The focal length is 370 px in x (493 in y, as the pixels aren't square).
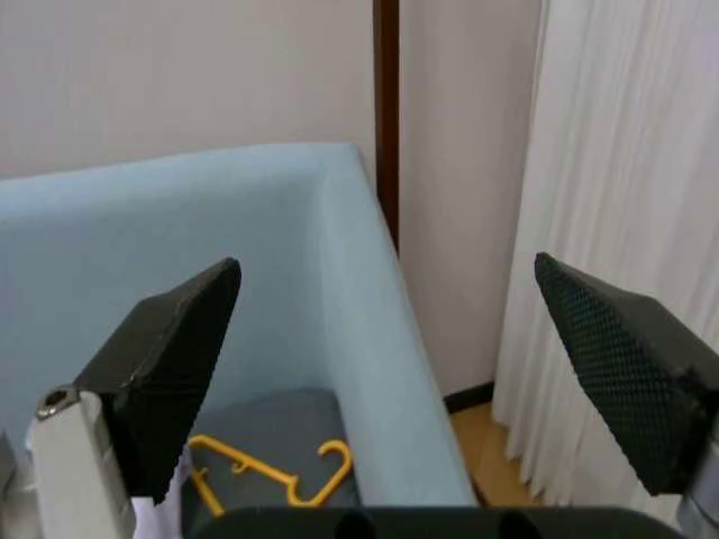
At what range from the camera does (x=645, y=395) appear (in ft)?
0.255
